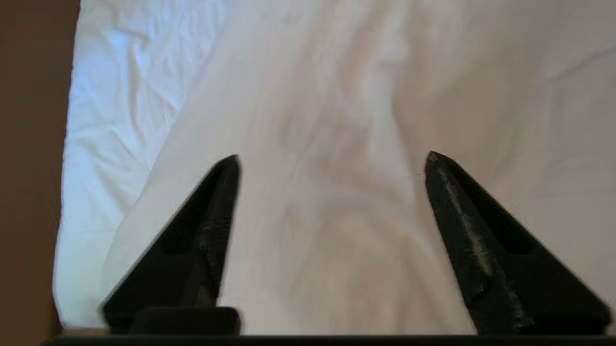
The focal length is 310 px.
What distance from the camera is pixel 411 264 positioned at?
22.3 cm

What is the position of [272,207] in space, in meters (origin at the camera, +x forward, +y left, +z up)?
(0.235, 0.028, -0.025)

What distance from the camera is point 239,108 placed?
0.27 meters

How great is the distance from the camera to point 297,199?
0.23 metres

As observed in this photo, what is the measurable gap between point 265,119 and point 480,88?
173mm

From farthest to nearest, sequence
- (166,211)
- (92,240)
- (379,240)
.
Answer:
(92,240)
(166,211)
(379,240)

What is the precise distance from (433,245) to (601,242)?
0.26m

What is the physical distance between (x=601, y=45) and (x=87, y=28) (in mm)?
917

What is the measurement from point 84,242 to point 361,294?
541mm

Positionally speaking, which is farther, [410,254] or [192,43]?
[192,43]

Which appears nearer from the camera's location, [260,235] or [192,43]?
[260,235]

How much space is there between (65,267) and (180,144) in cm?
46.0

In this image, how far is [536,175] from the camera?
364 millimetres

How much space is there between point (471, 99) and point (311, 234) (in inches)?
6.37

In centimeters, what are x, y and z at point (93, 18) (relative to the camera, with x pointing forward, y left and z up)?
(67.7, 47.4, 34.6)

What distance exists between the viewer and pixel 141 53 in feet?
1.98

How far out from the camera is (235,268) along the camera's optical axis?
0.24m

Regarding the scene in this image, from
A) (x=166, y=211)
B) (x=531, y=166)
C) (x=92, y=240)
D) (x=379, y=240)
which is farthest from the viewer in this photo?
(x=92, y=240)

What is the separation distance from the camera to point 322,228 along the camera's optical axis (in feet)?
0.74

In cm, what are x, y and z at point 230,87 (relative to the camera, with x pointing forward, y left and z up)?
(28.4, 7.2, 8.1)

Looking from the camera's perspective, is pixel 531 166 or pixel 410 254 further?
pixel 531 166

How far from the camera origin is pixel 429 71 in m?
0.23

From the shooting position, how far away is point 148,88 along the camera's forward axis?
578mm
